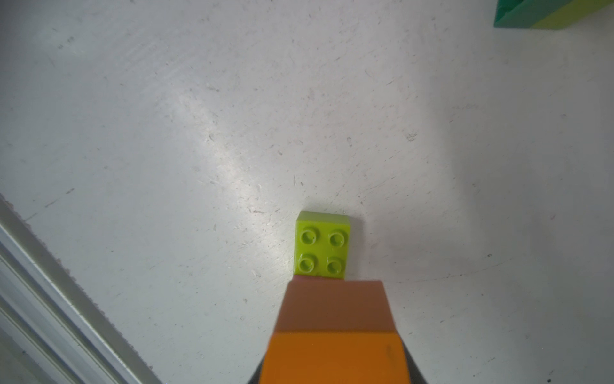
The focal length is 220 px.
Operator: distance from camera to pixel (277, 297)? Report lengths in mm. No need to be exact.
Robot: 150 mm
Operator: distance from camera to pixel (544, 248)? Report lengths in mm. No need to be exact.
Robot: 142 mm
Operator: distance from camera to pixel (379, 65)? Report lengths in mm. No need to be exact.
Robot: 120 mm
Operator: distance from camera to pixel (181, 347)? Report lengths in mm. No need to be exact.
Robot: 159 mm
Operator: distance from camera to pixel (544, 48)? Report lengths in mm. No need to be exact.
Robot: 118 mm
